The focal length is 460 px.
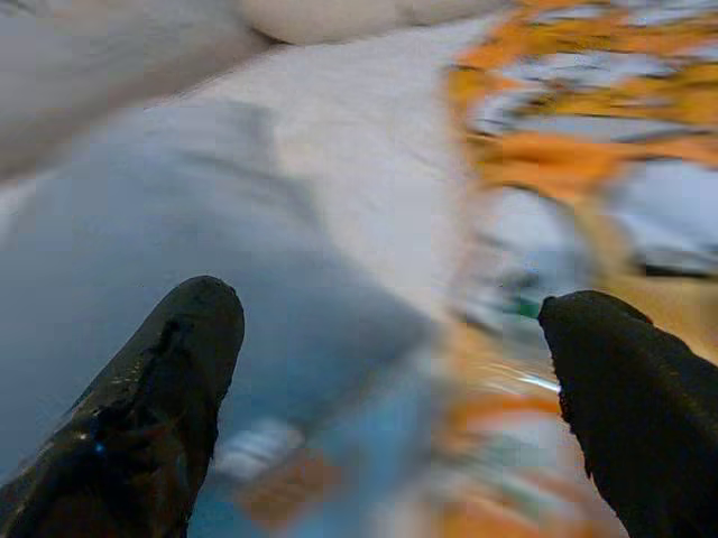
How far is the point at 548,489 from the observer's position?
145mm

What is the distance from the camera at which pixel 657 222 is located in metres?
0.26

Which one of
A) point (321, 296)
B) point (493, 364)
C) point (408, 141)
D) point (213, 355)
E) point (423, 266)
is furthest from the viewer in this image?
point (408, 141)

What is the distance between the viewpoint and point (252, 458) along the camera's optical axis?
7.58 inches

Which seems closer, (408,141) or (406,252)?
(406,252)

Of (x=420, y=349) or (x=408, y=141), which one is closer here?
(x=420, y=349)

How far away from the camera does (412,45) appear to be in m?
0.95

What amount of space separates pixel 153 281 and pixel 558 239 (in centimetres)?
22.0

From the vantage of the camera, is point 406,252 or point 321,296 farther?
point 406,252

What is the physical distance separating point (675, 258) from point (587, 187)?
6.9cm

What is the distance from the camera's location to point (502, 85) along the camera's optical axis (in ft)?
1.99

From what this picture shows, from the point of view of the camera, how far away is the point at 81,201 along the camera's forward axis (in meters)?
0.26

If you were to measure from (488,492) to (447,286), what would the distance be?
0.672ft

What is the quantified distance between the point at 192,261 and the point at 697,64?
0.61 meters

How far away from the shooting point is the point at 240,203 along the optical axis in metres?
0.24

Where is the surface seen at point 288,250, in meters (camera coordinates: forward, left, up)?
(0.220, 0.033, 0.008)

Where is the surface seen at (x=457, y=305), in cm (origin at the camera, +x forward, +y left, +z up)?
(31.5, -6.8, -2.6)

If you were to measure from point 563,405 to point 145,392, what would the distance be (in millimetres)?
81

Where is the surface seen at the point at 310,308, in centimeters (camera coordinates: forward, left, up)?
(20.2, 2.1, -1.8)

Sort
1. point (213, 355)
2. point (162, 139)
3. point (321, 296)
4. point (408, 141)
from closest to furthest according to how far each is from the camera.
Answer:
point (213, 355) < point (321, 296) < point (162, 139) < point (408, 141)

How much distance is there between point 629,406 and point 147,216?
22.0 centimetres

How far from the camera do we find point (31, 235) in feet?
0.83

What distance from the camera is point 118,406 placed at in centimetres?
6.0
